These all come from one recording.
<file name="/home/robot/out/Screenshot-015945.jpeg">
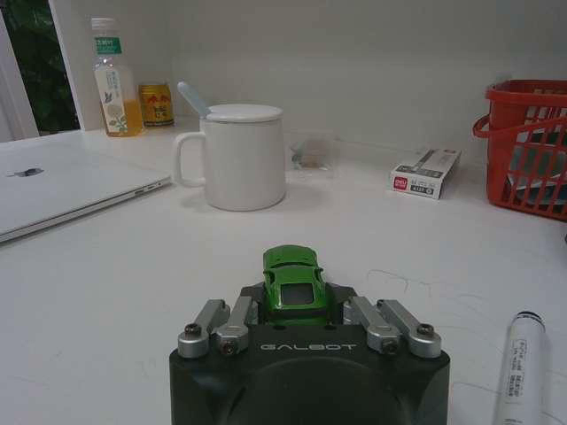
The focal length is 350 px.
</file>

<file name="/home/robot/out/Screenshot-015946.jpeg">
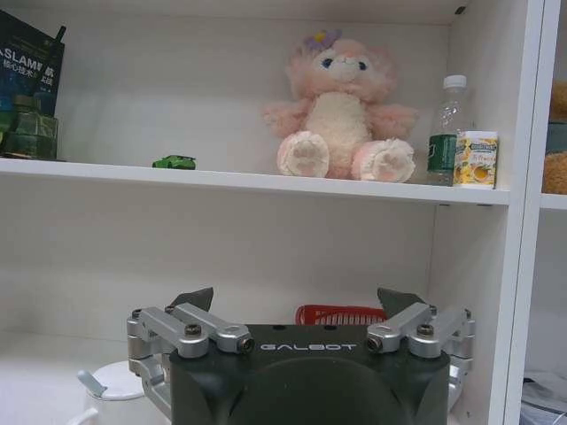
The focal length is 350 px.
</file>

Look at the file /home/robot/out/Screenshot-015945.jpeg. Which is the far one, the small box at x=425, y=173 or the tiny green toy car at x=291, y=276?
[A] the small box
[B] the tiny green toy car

A

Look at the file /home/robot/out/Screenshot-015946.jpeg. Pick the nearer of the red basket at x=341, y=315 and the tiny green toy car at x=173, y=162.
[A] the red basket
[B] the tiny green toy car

B

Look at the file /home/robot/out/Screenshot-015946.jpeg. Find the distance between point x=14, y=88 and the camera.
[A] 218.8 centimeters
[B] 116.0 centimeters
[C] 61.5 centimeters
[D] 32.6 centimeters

C

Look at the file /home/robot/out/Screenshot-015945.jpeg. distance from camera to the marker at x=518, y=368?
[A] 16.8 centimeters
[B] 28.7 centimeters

A

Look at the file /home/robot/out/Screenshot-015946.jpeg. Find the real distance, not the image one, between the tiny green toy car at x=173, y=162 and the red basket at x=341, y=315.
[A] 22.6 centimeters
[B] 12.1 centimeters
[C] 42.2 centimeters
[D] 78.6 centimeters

C

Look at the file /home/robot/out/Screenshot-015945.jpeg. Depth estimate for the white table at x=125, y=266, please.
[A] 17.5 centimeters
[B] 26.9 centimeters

B

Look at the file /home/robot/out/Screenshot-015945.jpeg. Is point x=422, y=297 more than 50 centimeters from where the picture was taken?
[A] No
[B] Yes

A

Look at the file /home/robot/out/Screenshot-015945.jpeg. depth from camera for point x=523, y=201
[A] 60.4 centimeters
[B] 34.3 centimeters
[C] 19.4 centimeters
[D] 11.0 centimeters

B

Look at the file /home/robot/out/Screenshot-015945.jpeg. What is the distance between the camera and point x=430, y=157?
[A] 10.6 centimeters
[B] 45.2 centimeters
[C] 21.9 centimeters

B

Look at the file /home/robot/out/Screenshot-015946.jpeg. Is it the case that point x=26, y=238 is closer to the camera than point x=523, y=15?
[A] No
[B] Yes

A

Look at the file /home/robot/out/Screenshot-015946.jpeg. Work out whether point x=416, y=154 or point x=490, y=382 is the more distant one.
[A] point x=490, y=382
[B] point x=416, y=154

B

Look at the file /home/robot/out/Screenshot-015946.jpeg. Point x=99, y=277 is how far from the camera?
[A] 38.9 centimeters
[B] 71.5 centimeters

B

